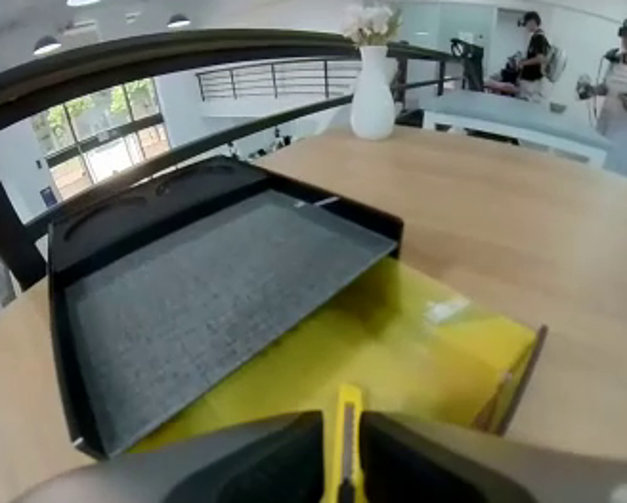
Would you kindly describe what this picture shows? A wide-angle view from a gripper shows a black, grey and yellow open box on a light wooden table, with a white vase of flowers, a dark railing, large windows and people in the background.
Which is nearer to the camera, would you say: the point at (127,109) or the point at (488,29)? the point at (488,29)
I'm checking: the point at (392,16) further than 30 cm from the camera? yes
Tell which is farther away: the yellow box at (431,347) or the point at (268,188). the point at (268,188)
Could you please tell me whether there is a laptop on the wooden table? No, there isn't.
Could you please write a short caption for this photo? A robot gripper reaches toward an open box on a wooden table beside a railing.
